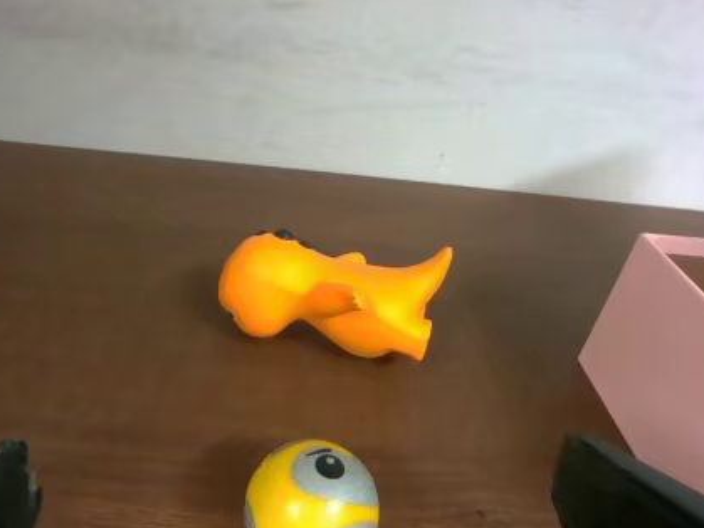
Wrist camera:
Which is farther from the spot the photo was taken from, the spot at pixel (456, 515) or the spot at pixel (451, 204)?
spot at pixel (451, 204)
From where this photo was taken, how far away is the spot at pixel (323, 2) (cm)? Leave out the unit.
53.2
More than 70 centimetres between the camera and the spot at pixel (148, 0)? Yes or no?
No.
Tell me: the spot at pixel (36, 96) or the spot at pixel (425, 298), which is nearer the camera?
spot at pixel (425, 298)
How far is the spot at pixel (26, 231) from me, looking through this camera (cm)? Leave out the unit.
43.5
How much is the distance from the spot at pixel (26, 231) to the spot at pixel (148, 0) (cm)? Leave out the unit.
25.8
